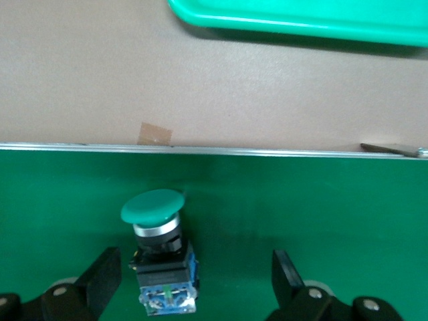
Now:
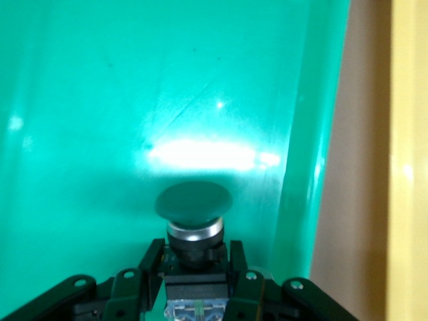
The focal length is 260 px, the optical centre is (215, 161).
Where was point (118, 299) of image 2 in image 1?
on the gripper
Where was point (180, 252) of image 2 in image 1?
moved
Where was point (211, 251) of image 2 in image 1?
moved
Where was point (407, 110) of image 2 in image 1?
out of view
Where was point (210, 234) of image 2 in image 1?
moved
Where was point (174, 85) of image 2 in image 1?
out of view
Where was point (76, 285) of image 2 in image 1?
on the gripper
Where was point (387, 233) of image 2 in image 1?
out of view
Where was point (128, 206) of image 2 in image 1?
out of view
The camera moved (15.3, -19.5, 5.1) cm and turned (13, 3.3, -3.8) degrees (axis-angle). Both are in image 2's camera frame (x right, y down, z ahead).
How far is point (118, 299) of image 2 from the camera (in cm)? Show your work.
Same point in image 1: it moves with the camera, so can't triangulate
Estimated depth: about 9.5 cm
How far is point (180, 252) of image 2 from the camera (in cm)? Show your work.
Same point in image 1: it moved, so can't triangulate
Estimated depth: about 13.1 cm
